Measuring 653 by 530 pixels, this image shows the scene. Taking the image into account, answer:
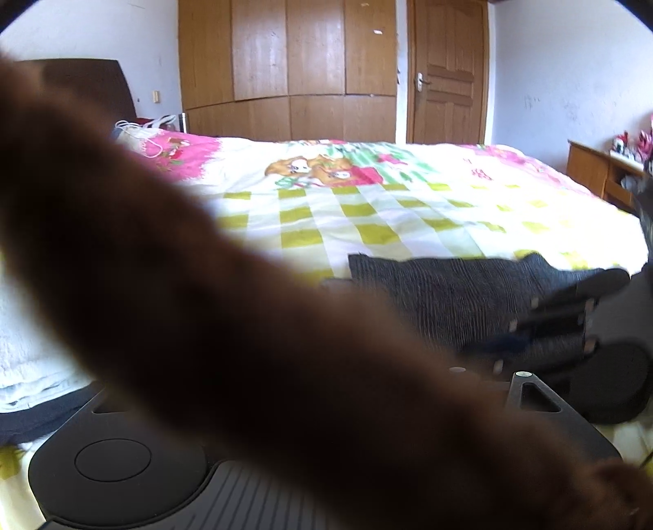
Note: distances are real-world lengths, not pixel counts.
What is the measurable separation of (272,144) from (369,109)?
1375mm

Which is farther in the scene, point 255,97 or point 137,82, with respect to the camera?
point 255,97

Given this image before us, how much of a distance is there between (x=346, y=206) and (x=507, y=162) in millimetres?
855

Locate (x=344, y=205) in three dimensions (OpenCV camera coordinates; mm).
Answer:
(32, -138, 545)

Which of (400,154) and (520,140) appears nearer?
(400,154)

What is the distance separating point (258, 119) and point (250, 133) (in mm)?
124

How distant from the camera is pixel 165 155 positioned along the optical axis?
37.57 inches

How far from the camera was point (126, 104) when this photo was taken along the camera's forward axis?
3.355 ft

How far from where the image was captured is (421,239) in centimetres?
41.7

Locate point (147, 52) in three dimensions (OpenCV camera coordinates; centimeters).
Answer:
(-112.2, -142.9, 124.5)

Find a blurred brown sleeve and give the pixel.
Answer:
[253, 334]

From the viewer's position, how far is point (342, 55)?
5.997ft

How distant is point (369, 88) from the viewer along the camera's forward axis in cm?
199.9

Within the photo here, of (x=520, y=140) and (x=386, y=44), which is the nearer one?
(x=386, y=44)

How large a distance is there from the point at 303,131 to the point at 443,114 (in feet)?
5.012

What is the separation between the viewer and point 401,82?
7.909 ft

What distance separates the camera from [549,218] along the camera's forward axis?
0.512 m

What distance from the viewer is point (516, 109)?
219.1 centimetres
